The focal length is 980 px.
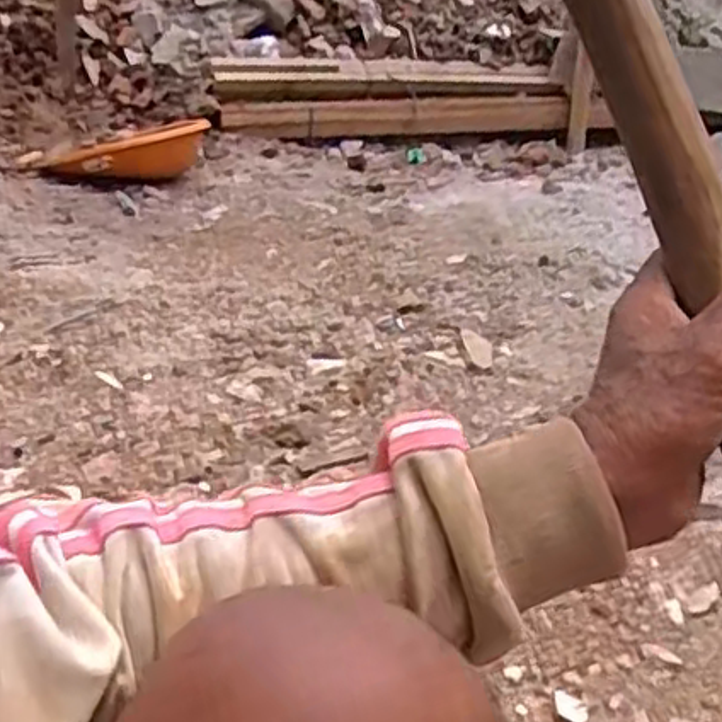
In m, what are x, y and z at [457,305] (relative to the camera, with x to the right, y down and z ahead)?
(0.207, -0.124, 2.119)

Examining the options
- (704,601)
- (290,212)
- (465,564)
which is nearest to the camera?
(465,564)

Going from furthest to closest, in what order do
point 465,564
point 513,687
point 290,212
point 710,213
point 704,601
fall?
1. point 290,212
2. point 704,601
3. point 513,687
4. point 710,213
5. point 465,564

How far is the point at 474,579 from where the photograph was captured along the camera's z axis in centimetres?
37.7

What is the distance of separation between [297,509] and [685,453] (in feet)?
0.500

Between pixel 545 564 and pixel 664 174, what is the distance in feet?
0.568

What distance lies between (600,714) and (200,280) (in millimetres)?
1343

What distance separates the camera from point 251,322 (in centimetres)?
184.1

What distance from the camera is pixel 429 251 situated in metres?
2.446

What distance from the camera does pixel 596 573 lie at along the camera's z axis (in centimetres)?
40.8

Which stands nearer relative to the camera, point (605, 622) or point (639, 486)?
point (639, 486)

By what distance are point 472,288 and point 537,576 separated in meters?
1.833

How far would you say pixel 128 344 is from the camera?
165.2cm

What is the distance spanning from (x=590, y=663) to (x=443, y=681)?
30.20 inches

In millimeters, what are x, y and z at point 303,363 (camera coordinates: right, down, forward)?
(-94, 0, 1614)

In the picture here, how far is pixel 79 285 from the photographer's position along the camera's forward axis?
1843mm

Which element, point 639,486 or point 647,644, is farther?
point 647,644

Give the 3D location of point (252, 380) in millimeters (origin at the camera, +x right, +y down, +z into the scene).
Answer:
(-171, 27, 1556)

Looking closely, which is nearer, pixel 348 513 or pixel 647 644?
pixel 348 513

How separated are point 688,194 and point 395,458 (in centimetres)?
17.0

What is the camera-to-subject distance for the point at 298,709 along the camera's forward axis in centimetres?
28.3

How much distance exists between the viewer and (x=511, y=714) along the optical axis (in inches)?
37.03

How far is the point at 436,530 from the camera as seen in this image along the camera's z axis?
380 mm
